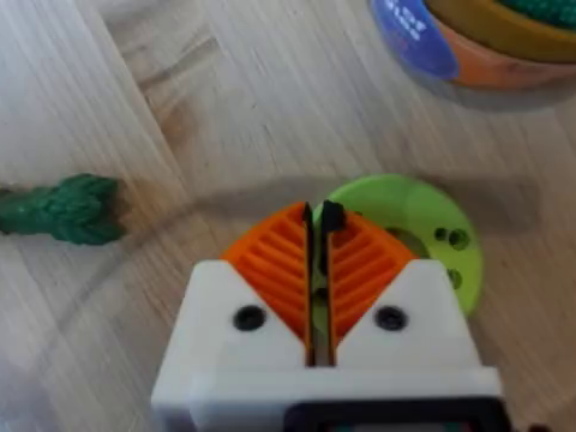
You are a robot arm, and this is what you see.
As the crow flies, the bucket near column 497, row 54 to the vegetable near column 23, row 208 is 20.7 centimetres.
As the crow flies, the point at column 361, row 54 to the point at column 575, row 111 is 11.8 centimetres.
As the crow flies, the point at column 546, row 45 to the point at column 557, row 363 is 17.2 centimetres.
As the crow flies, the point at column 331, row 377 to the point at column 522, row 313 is 16.5 centimetres.
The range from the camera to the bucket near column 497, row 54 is 15.0 centimetres.
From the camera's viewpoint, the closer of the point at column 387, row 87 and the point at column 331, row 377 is the point at column 331, row 377.
